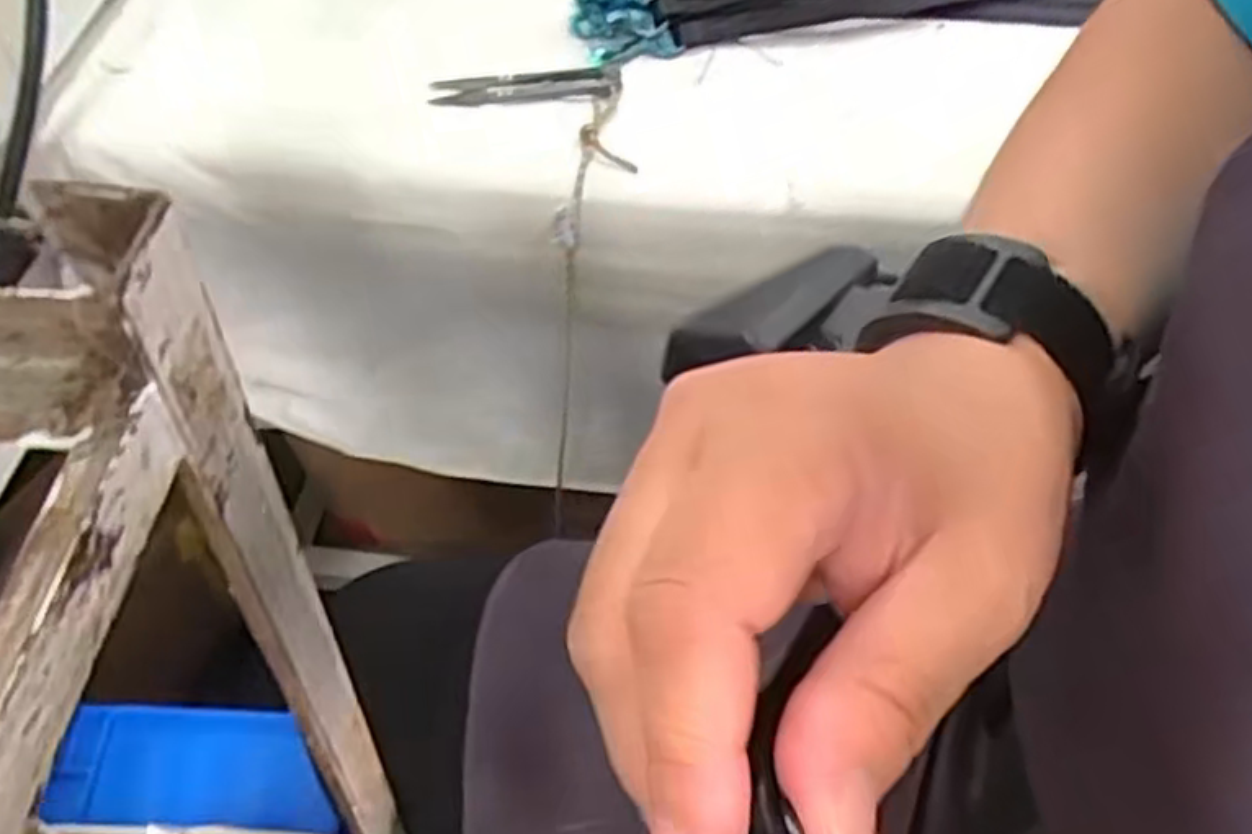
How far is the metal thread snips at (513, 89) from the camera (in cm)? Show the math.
Endpoints: (431, 91), (620, 82)
Real span ≈ 10.3 cm
Span in pixels = sqrt((620 - 431)^2 + (91 - 82)^2) = 189 px
Focal length ≈ 1040 px
Depth = focal length * real span / span in pixels = 1040 * 10.3 / 189 = 56.7 cm
